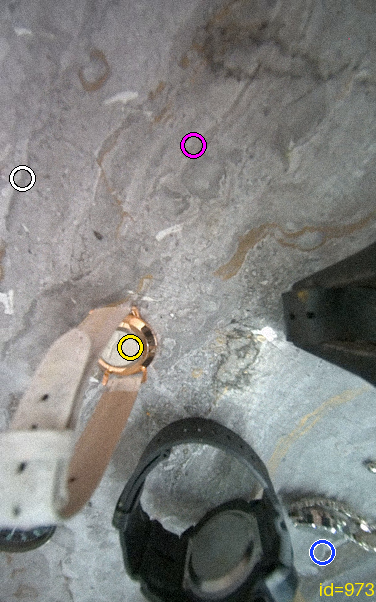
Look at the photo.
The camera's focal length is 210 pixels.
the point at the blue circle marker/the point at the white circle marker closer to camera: The point at the white circle marker
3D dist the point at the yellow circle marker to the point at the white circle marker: 9.1 centimetres
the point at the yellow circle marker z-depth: 10.4 centimetres
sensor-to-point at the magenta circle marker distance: 9.2 centimetres
